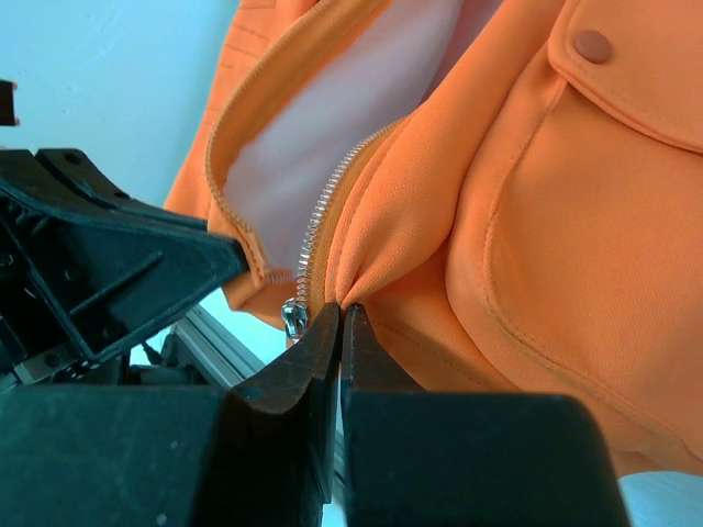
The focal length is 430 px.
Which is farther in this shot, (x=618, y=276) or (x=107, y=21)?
(x=107, y=21)

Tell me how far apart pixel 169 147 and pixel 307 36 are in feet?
1.848

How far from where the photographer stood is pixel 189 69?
64.4cm

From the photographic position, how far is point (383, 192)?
5.67 inches

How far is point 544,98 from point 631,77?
32 millimetres

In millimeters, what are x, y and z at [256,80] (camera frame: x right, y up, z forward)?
(-40, 69, 166)

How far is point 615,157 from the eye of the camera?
0.163 metres

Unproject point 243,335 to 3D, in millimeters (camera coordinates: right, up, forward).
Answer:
(-113, -72, 412)

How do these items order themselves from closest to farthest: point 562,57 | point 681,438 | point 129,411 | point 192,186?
point 129,411 → point 681,438 → point 562,57 → point 192,186

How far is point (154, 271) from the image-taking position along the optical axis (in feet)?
0.577

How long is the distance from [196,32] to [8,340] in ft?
1.984

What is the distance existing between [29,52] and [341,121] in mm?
570

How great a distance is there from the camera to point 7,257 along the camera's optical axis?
176 mm

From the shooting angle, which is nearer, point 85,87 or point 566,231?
point 566,231

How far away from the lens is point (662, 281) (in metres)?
0.139

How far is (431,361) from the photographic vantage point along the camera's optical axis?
0.153 meters

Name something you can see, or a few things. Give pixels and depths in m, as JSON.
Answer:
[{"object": "metal slider", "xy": [293, 318], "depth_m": 0.152}, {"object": "snap pocket", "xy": [615, 77], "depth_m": 0.166}]

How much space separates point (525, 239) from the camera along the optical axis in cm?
15.3
